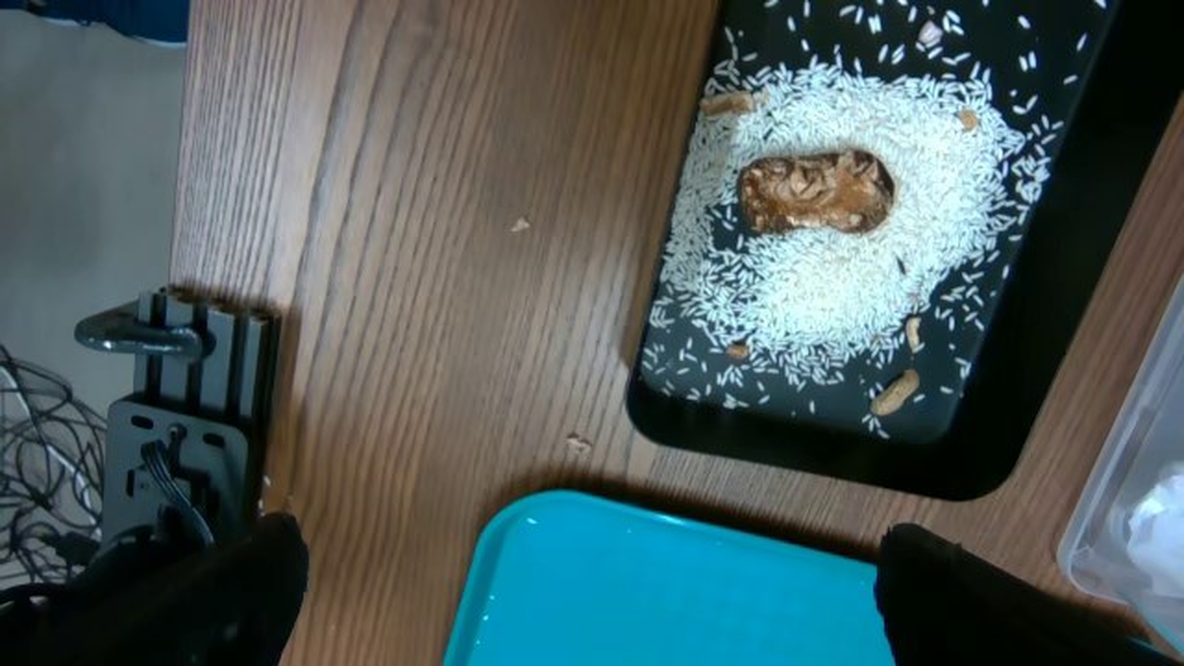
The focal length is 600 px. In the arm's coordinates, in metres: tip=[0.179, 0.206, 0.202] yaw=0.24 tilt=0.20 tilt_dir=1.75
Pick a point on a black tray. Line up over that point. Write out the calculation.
Black tray: at (951, 459)
Where the gripper would land: (587, 294)
Gap right in the image: about 0.188 m
Gap up in the image: about -0.081 m
Image right, in the arm's axes = (cos(yaw), sin(yaw)) = (cos(0.24), sin(0.24)) = (0.971, 0.238)
Image up, in the arm's axes = (-sin(yaw), cos(yaw)) = (-0.238, 0.971)
Move = gap right * image right + gap up * image up = 0.188 * (0.971, 0.238) + (-0.081) * (-0.238, 0.971) = (0.202, -0.034) m
Target = tip + move = (0.179, 0.206) + (0.202, -0.034) = (0.381, 0.172) m
Distance to move = sqrt(0.202^2 + (-0.034)^2) = 0.205 m
Lined up before the move (within 0.02 m)? 0.205 >= 0.02, so no
